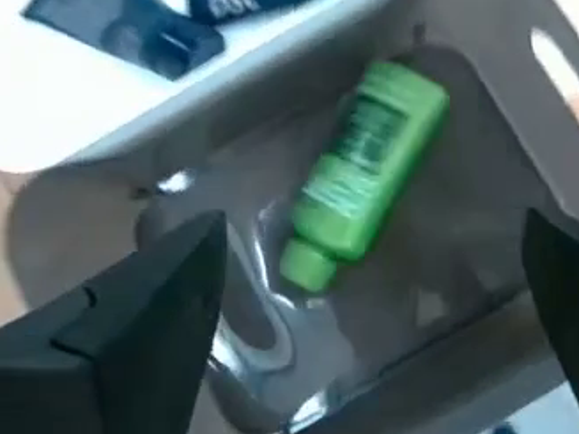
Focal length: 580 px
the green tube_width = 4 cm
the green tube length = 10 cm
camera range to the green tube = 24 cm
